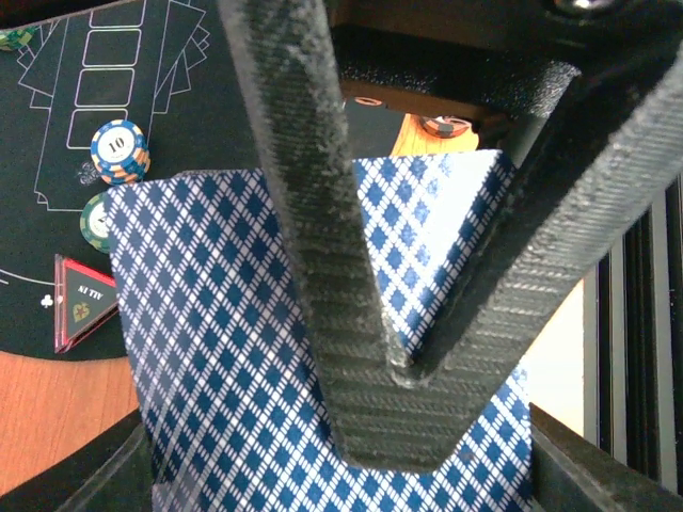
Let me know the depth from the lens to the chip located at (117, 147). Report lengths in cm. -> 30.0 cm
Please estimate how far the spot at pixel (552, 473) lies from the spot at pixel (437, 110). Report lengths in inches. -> 2.7 in
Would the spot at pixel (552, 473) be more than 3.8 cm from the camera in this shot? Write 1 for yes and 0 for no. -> 1
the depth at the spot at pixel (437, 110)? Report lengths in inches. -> 3.4 in
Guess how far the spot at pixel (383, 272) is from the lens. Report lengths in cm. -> 6.2 cm
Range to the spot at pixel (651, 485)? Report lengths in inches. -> 2.2 in
